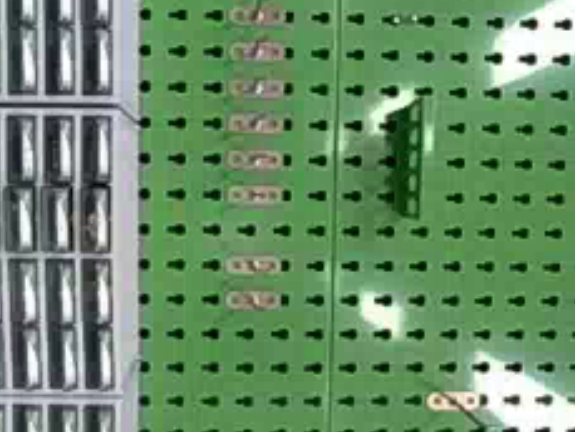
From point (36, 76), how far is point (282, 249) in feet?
1.279

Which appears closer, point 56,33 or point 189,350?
point 56,33

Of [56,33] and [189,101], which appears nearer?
[56,33]

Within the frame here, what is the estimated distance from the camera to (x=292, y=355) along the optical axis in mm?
782

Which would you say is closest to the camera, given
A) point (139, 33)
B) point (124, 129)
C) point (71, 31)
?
point (71, 31)

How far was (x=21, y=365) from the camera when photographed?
1.942 feet

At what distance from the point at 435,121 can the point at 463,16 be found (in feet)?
0.500

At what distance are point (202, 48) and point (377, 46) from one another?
247 millimetres

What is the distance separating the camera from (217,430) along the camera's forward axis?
0.778 metres

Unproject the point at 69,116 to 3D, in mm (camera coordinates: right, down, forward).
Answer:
(-244, -111, 587)

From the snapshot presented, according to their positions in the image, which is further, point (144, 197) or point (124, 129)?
point (144, 197)

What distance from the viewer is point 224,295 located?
2.517ft

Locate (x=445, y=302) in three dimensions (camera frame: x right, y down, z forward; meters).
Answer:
(0.229, 0.128, 0.813)

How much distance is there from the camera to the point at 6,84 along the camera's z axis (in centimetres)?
58.2

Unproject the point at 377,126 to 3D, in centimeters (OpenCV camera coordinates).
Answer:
(12.5, -12.5, 78.8)

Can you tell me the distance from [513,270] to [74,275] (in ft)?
2.009

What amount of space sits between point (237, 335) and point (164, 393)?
13.5cm

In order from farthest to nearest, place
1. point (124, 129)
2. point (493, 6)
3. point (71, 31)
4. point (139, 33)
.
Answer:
point (493, 6), point (139, 33), point (124, 129), point (71, 31)

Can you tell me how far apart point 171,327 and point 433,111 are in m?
0.459

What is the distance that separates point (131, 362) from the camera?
0.690 meters

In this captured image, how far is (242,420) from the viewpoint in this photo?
776 millimetres

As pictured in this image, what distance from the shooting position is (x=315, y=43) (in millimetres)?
775

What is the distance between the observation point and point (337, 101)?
781 mm
